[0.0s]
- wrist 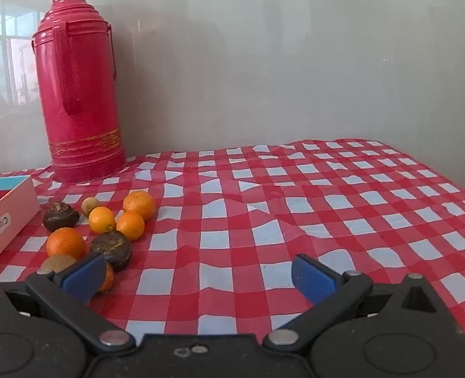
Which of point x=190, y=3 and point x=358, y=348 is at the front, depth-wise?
point x=358, y=348
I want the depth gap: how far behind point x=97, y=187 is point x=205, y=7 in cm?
6.9
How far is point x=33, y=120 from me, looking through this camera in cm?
54.0
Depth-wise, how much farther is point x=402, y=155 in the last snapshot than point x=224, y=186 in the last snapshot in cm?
12.2
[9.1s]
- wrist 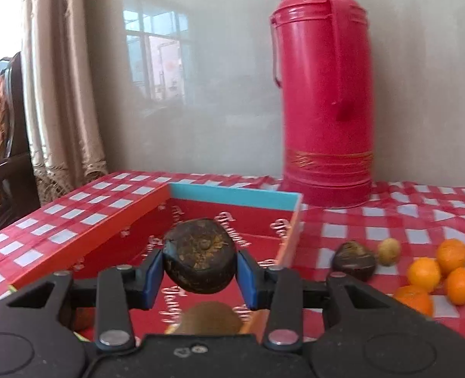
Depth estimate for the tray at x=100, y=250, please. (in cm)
24.7
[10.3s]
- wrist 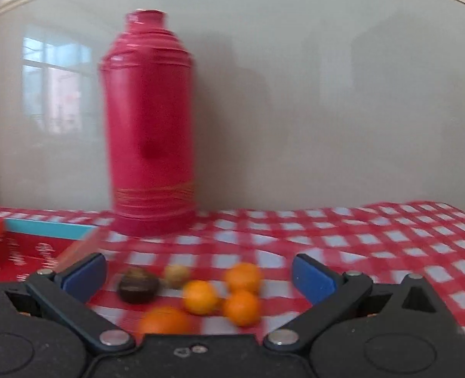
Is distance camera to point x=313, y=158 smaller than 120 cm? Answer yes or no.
yes
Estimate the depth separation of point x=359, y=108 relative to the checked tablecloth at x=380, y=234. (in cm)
11.4
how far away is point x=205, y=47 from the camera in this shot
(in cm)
50.2
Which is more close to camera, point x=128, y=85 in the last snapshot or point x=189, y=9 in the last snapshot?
point x=128, y=85 in the last snapshot
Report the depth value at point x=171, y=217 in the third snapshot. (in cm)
42.6
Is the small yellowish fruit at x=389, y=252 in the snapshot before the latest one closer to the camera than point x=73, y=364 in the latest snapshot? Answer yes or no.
no
